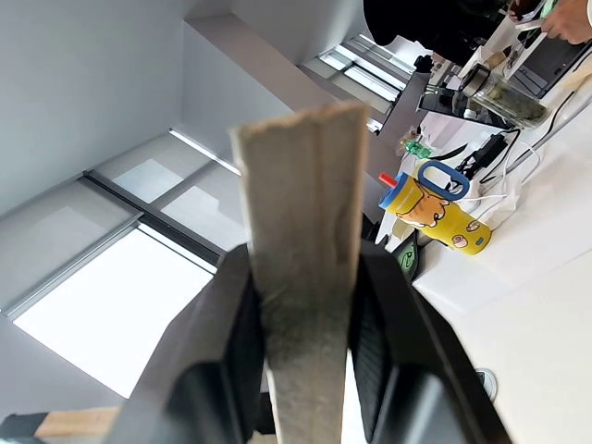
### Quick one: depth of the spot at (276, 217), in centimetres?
About 6.3 cm.

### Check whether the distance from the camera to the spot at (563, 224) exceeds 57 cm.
No.

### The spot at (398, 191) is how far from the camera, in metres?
About 0.533 m.

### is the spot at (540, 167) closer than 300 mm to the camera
No.

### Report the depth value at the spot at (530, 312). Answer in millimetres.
About 358 mm.

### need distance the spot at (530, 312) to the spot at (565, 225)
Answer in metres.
About 0.136 m.

